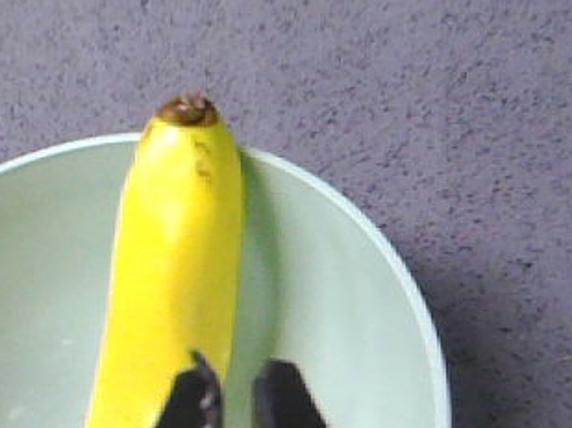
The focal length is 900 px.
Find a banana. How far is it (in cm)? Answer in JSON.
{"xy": [180, 223], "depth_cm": 27.1}
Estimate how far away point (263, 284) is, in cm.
30.9
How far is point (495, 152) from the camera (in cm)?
38.9
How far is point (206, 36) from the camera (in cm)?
47.8
